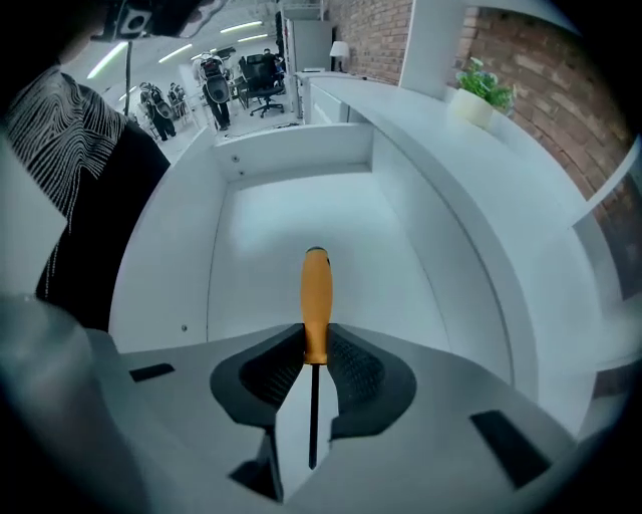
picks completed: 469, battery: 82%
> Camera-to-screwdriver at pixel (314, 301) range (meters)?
0.118 metres
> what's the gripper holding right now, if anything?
it's holding a screwdriver with an orange handle.
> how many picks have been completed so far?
469 picks have been completed.
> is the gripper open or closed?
closed around an object
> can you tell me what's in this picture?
a gripper holds an orange-handled screwdriver over an open white drawer, with a potted plant on a white surface, a brick wall, someone in dark patterned clothing on the left and a workspace with office chairs in the background.
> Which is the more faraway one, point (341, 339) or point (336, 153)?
point (336, 153)
